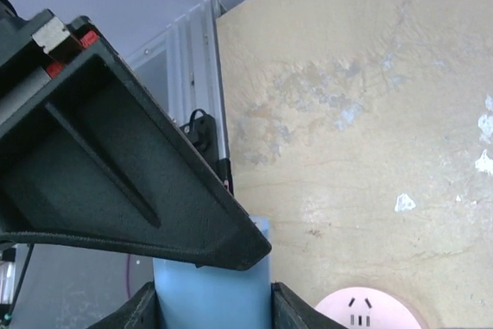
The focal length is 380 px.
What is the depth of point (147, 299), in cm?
10.6
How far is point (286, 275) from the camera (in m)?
0.389
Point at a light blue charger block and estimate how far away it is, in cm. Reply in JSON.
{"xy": [214, 300], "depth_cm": 12.1}
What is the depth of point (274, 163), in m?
0.425
